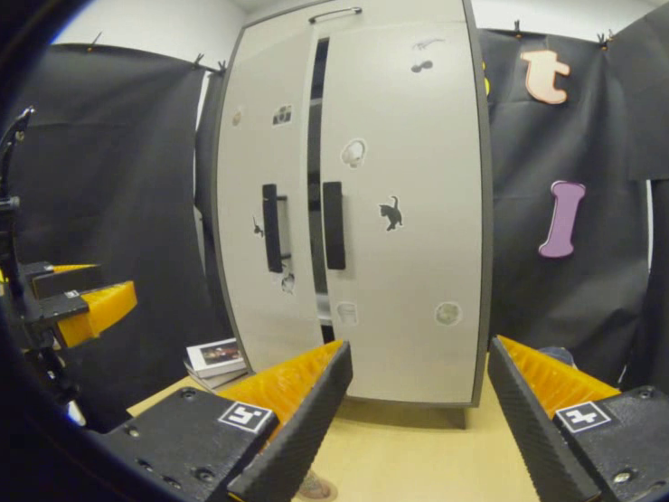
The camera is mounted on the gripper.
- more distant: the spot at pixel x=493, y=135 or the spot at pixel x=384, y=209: spot at pixel x=493, y=135
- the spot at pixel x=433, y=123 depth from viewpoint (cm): 35.9
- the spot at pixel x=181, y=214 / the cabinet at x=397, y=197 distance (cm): 72.0
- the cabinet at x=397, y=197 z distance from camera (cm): 39.5
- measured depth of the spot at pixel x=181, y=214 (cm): 82.0
